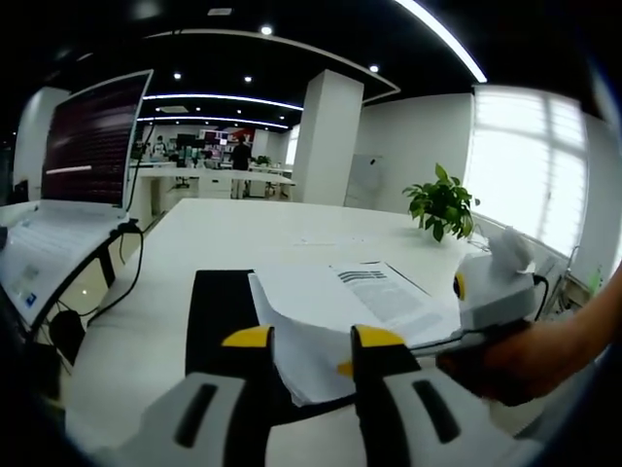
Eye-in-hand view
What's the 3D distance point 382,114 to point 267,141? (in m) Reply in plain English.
Measured in 3D, the distance from point 382,114 to point 267,141 is 4.67 m.
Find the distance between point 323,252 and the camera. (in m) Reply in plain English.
The camera depth at point 323,252 is 0.57 m.
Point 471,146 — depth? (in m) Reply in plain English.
Along the camera's viewing axis, point 471,146 is 1.88 m out.
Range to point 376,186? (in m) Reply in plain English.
The distance from the camera to point 376,186 is 3.40 m.
